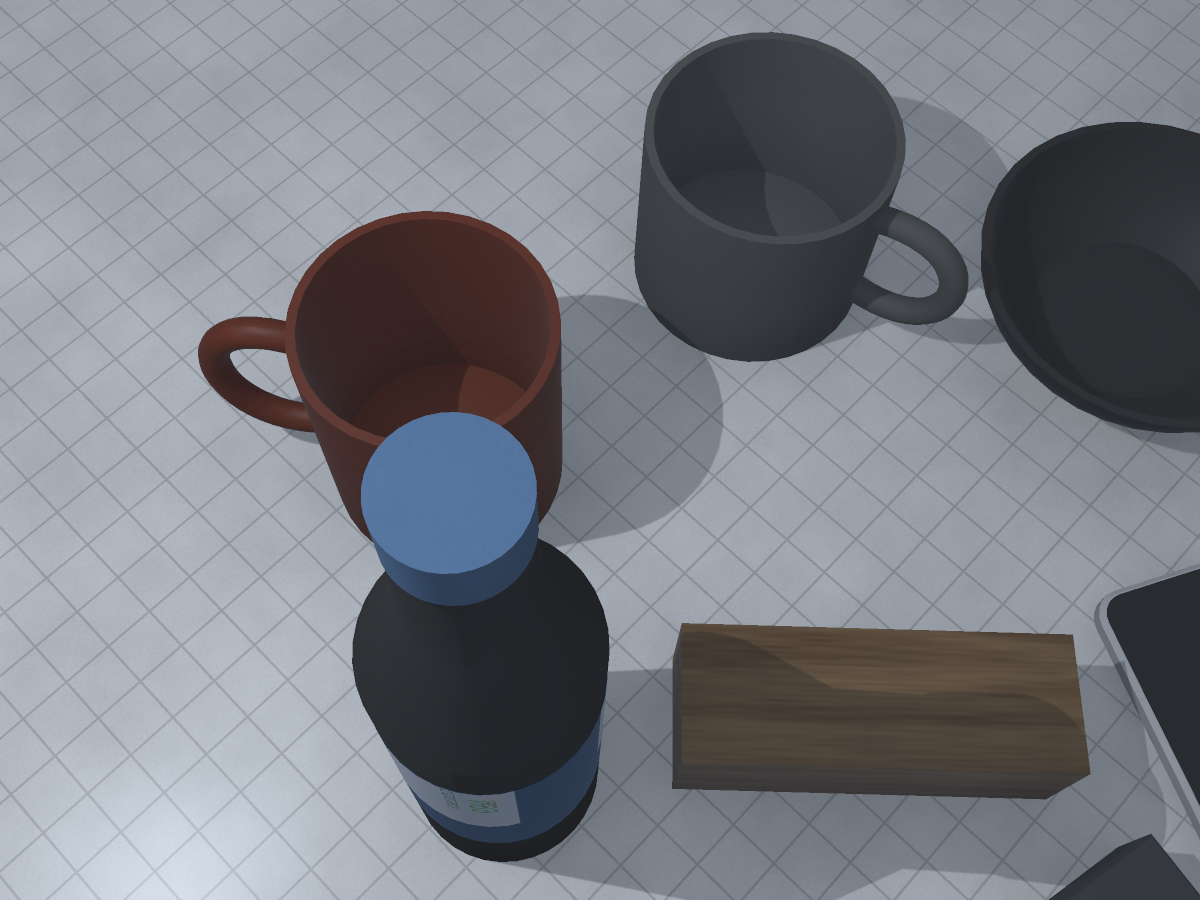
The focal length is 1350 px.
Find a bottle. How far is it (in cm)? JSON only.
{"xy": [479, 641], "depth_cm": 25.9}
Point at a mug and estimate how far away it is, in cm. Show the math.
Position in the image: (775, 174)
Endpoints: (745, 34), (817, 342)
Span in pixels = sqrt((817 - 745)**2 + (342 - 34)**2) = 316 px
True span ~ 11.3 cm
Distance from the camera = focal length * true span / span in pixels = 1350 * 11.3 / 316 = 48.3 cm
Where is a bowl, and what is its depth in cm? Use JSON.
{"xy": [1103, 271], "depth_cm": 52.0}
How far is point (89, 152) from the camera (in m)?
0.54
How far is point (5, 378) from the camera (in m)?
0.49
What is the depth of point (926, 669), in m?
0.41
